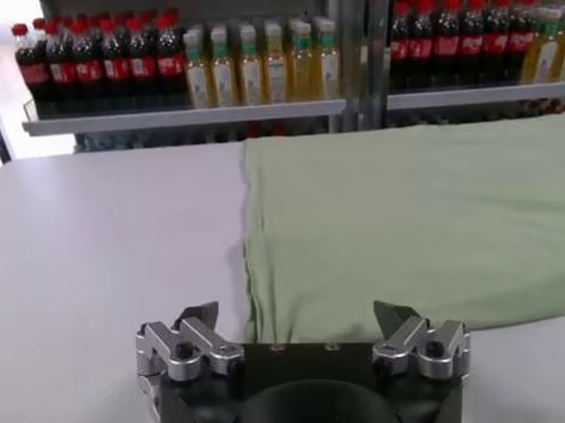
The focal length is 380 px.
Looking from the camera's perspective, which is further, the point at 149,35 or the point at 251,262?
the point at 149,35

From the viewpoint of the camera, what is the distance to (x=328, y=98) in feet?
3.553

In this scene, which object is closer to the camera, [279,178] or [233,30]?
[279,178]

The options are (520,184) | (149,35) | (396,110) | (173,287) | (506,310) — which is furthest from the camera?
(396,110)

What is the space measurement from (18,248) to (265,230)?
228 mm

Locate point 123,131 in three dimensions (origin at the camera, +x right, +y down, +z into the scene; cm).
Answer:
(-55.0, -27.6, 130.1)

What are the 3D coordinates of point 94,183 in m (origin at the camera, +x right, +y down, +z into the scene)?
(-0.233, -0.035, 0.465)

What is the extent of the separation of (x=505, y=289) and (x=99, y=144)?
136.0 cm

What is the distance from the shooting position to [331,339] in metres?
0.239

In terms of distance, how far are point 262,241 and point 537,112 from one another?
1.407 m

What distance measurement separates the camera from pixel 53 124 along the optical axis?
103.1 cm

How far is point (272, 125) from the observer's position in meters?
1.289

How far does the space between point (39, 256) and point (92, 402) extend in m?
0.180

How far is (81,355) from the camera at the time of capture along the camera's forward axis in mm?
234

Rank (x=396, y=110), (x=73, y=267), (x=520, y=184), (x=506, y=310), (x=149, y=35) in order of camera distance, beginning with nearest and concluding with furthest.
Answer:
(x=506, y=310) < (x=73, y=267) < (x=520, y=184) < (x=149, y=35) < (x=396, y=110)

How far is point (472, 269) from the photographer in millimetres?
293

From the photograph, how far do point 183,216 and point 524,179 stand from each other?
14.67 inches

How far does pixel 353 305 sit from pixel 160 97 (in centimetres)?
95.8

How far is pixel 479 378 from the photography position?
0.214 meters

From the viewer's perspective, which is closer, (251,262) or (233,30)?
(251,262)

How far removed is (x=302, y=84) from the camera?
1073 mm

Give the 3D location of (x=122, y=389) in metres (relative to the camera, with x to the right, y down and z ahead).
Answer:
(-0.092, 0.102, 0.212)

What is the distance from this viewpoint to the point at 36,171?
49.9 centimetres
